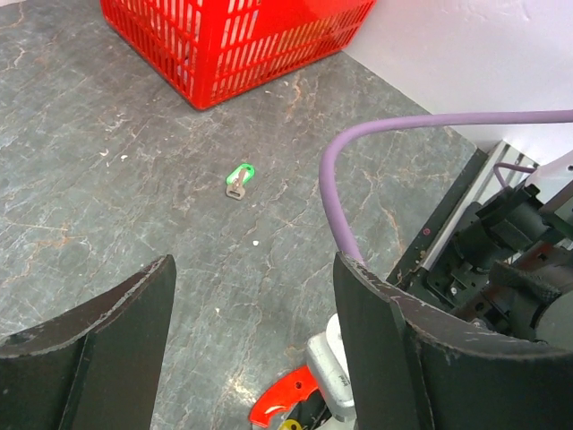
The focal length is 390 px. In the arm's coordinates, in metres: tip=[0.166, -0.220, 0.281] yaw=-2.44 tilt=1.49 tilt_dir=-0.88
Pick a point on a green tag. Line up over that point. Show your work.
Green tag: pixel (243, 166)
Going straight down, the gripper lands at: (192, 396)
Gap right in the picture: about 0.041 m
Gap up in the picture: about 0.292 m
Picture right, in the arm's axes = (cos(yaw), sin(yaw)) = (cos(-2.44), sin(-2.44)) = (-0.764, -0.645)
Picture up, in the arm's axes = (-sin(yaw), cos(yaw)) = (0.645, -0.764)
Move = gap right * picture right + gap up * picture up = 0.041 * (-0.764, -0.645) + 0.292 * (0.645, -0.764) = (0.157, -0.250) m
New position = tip + move = (0.166, -0.220) + (0.157, -0.250) = (0.323, -0.470) m
Distance to move = sqrt(0.157^2 + (-0.250)^2) = 0.295 m
Lined up before the move (within 0.02 m)? 0.295 >= 0.02, so no
